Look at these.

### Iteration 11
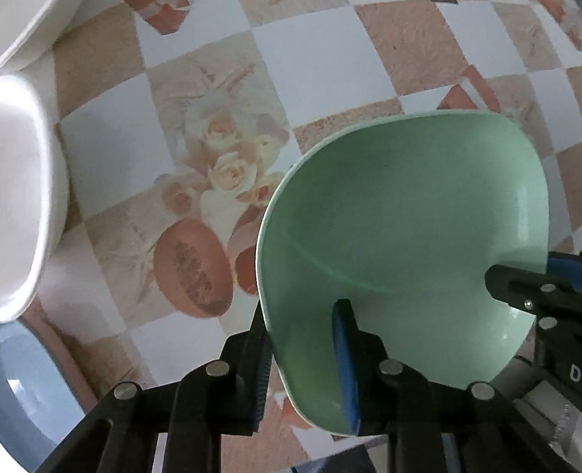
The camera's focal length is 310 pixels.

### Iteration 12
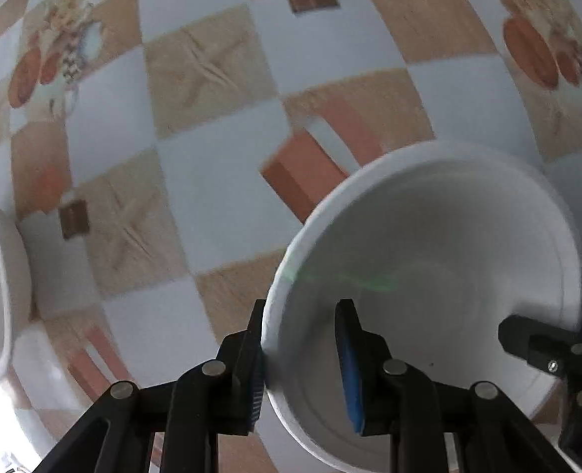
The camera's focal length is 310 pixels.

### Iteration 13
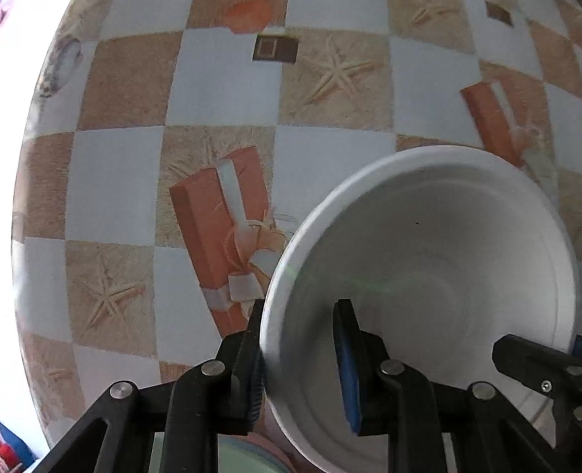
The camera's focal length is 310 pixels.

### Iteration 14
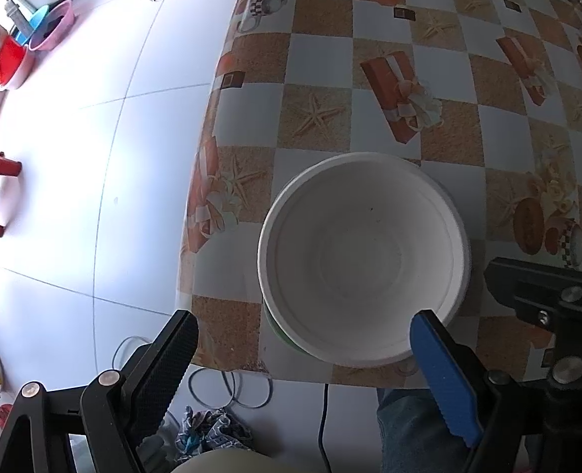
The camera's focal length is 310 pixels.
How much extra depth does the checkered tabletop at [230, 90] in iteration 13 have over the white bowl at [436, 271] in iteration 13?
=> 0.9 inches.
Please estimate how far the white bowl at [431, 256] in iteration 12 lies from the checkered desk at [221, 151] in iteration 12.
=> 4.1 inches.
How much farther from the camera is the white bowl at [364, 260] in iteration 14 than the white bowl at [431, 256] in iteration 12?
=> 3.6 inches.
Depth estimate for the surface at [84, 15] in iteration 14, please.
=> 43.0 inches.
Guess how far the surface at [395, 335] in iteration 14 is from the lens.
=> 7.4 inches.
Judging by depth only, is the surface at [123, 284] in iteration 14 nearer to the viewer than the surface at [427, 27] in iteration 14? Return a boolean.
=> False
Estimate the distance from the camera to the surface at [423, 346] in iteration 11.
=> 5.3 inches.
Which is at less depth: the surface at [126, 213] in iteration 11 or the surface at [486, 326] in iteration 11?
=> The surface at [486, 326] in iteration 11.
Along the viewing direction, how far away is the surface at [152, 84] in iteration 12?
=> 4.9 inches.
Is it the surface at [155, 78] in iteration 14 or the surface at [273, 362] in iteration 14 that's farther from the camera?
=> The surface at [155, 78] in iteration 14.
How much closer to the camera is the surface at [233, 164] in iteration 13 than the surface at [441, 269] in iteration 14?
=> 1.3 inches.
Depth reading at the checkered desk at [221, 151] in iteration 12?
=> 4.9 inches.
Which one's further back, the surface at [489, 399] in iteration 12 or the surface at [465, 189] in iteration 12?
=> The surface at [465, 189] in iteration 12.
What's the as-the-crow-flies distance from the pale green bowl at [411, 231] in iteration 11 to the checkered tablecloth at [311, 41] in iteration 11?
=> 4.7 inches.
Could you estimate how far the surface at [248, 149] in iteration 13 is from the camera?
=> 6.0 inches.
